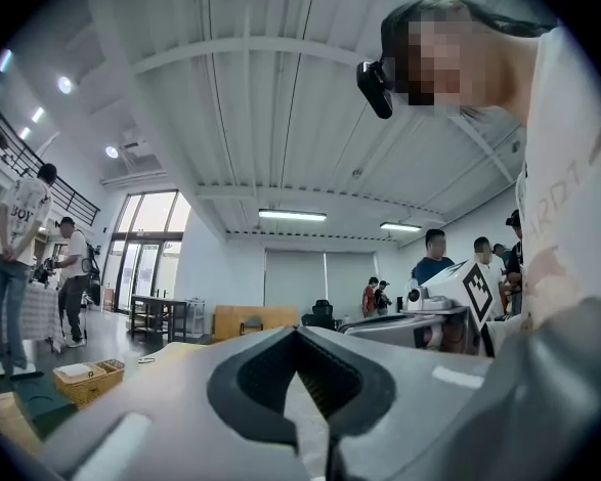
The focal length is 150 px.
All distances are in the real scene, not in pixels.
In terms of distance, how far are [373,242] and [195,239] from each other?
17.860ft

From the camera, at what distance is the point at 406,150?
1718mm

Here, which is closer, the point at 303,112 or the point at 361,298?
the point at 303,112

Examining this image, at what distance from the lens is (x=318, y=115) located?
1380mm

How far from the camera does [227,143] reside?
161.3 centimetres

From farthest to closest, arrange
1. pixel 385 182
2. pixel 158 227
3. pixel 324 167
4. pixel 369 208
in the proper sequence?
pixel 158 227
pixel 369 208
pixel 385 182
pixel 324 167

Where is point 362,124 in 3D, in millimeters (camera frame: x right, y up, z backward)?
(700, 1295, -1453)

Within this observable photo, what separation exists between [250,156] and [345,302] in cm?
422.9

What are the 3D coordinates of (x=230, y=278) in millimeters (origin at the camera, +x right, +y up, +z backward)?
(-1807, -991, -3712)

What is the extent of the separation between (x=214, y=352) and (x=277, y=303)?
13.773ft

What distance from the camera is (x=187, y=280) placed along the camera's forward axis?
336.5 cm

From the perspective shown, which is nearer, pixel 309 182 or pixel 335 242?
pixel 309 182

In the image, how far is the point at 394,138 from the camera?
1.577 meters

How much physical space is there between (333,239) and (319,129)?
342.1 cm

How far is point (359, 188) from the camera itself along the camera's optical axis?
8.285ft

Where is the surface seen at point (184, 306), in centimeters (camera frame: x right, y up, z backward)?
(-235.1, -132.7, -251.3)

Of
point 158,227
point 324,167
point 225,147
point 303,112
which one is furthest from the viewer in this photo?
point 158,227

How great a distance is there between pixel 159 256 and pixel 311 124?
5201mm

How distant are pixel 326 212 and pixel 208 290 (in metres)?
3.438

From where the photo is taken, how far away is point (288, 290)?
4091 mm

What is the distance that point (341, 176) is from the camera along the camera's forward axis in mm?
2272

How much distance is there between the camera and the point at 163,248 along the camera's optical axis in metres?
3.768

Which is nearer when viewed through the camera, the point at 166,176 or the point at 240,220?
the point at 240,220
